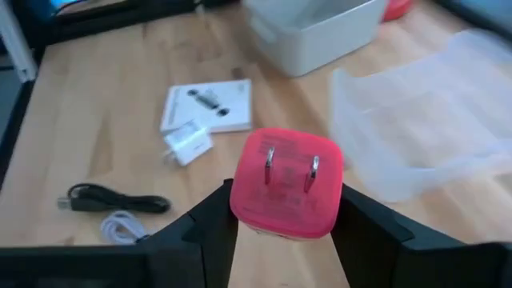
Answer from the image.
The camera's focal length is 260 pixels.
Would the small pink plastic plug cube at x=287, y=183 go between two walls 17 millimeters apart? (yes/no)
No
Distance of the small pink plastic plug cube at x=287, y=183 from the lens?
80 millimeters or so.
